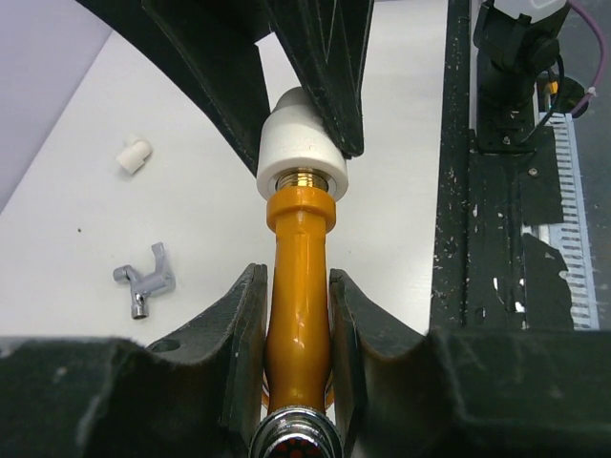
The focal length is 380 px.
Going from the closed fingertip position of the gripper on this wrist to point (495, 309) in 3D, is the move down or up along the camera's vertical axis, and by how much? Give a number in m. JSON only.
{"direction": "down", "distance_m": 0.067}

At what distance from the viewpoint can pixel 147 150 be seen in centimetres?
59.9

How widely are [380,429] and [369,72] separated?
619 mm

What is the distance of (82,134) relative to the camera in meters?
0.672

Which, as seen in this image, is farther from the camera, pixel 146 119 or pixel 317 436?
pixel 146 119

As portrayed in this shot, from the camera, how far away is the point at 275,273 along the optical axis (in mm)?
132

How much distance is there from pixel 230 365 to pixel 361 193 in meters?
0.448

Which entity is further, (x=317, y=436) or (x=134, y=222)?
(x=134, y=222)

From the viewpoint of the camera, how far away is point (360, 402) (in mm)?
73

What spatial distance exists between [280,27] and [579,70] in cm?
58.4

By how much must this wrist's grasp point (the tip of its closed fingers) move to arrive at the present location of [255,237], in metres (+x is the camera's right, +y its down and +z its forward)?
(-0.065, -0.010, 0.354)

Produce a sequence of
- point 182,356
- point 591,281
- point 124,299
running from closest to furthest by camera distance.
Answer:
point 182,356
point 591,281
point 124,299

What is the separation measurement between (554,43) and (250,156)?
41.0 cm

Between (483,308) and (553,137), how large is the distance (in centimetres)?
25.1

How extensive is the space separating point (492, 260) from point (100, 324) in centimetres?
49.6

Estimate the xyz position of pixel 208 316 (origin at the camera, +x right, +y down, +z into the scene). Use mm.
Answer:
(-25, 21, 94)

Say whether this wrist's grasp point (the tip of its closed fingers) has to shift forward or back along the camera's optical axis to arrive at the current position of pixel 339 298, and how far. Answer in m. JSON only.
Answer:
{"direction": "back", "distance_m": 0.038}

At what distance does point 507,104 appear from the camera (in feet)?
1.643

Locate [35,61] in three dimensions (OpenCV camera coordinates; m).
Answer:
(-0.483, -0.303, 0.661)

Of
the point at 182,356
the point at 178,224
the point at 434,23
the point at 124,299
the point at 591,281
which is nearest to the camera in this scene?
the point at 182,356

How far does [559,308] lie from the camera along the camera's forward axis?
1.279 feet

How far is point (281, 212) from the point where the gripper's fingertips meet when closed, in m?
0.028

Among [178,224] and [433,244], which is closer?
[433,244]

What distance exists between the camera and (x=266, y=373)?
114mm

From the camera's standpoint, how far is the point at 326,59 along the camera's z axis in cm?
13.5

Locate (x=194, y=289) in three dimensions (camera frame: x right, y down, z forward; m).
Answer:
(-0.146, 0.076, 0.486)

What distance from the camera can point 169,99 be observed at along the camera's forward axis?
0.668m
